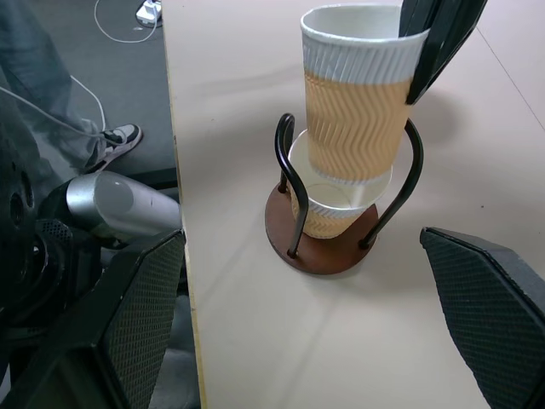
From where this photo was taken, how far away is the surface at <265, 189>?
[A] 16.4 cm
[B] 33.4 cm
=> [B]
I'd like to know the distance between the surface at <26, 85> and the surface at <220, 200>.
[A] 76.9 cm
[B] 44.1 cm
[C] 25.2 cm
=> [A]
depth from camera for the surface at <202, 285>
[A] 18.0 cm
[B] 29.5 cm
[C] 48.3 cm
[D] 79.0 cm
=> [B]
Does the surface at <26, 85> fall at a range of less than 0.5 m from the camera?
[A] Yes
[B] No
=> [B]
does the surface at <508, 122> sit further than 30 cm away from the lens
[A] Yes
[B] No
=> [A]
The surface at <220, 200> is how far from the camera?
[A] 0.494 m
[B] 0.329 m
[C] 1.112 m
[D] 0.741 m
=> [B]
